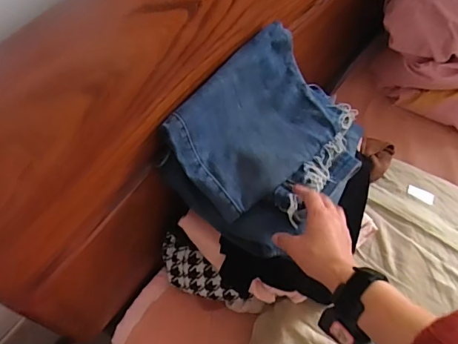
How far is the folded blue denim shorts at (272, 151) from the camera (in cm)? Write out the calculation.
Edge pixels: (192, 210), (321, 88)
True size ≈ 27.3 cm
Size in pixels = sqrt((321 - 192)^2 + (210 - 88)^2) = 178 px
Focal length ≈ 440 px
Distance = focal length * true size / size in pixels = 440 * 27.3 / 178 = 67.5 cm
